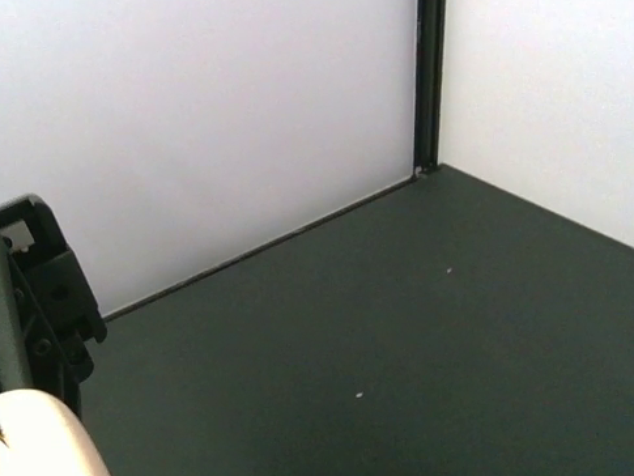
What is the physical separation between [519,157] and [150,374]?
1.936 feet

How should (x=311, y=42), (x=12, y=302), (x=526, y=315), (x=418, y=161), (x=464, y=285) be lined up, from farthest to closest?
(x=418, y=161)
(x=311, y=42)
(x=464, y=285)
(x=526, y=315)
(x=12, y=302)

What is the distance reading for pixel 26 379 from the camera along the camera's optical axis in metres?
0.142

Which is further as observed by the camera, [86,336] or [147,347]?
[147,347]

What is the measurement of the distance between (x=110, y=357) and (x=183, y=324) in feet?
0.305

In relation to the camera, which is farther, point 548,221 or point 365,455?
point 548,221

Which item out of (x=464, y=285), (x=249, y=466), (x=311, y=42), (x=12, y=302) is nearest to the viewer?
(x=12, y=302)

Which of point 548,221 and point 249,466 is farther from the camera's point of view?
point 548,221

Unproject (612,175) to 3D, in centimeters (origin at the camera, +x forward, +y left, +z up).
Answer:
(74.6, -35.9, 7.6)

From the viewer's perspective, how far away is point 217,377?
59.6 centimetres

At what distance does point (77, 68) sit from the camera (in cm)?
60.0

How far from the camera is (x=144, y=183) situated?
0.712m

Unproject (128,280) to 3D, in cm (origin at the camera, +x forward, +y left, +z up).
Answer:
(76.2, 26.3, -5.9)

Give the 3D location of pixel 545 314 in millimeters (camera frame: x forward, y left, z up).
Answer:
(651, -246, -83)

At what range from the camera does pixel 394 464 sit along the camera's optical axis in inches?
19.87

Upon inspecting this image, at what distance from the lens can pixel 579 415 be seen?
543mm

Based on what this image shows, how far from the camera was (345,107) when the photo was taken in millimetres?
855

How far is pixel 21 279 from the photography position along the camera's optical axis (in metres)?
0.170

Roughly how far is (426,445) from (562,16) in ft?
1.717

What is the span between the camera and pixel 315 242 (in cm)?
79.2

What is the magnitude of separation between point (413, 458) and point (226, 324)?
0.855 feet

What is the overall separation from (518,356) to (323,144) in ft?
1.365

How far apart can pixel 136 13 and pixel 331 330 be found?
41.9 centimetres
